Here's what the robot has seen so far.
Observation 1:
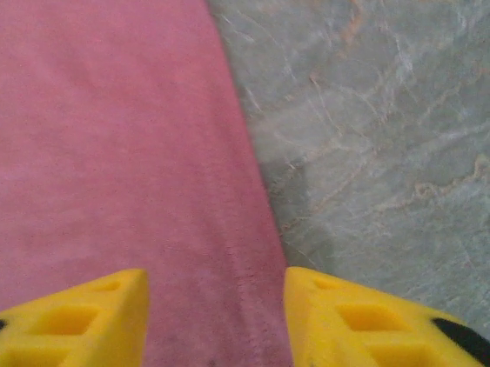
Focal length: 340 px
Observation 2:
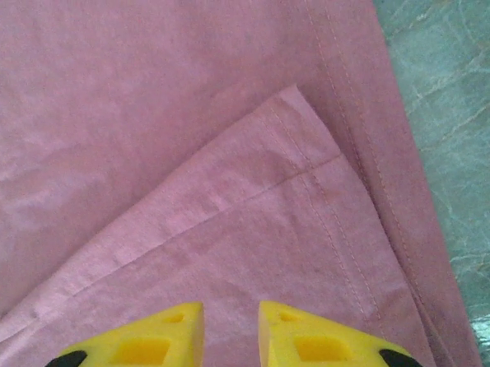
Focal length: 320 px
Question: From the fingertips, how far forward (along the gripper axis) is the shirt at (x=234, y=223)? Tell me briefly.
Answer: 6.1 centimeters.

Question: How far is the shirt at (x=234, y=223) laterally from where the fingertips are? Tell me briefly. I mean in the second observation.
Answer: Approximately 0.2 centimeters to the right.

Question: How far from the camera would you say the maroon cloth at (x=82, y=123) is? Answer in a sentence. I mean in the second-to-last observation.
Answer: The maroon cloth at (x=82, y=123) sits about 15.0 centimeters away.

